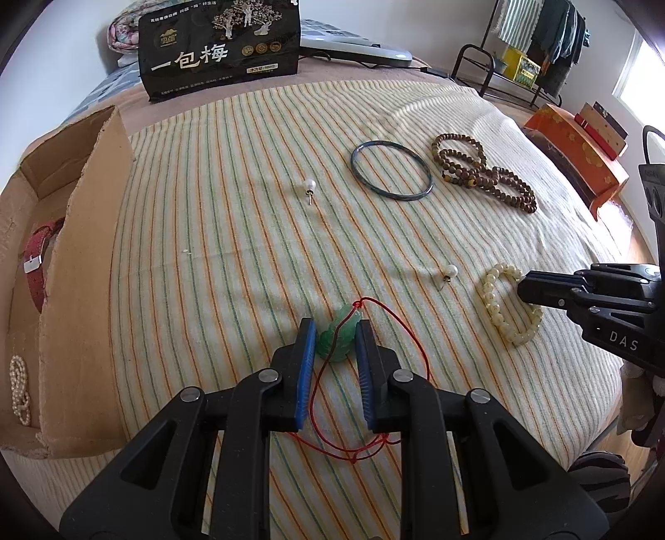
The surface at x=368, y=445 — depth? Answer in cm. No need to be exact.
The surface at x=368, y=445 sits about 10 cm away.
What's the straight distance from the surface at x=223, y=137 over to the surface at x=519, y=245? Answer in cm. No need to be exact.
My estimate is 28 cm.
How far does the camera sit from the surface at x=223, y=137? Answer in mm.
197 mm.
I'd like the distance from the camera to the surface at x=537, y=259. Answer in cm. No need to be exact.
About 17 cm from the camera.
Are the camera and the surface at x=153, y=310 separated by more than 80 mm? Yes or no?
yes
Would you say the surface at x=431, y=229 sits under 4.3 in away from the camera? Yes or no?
no
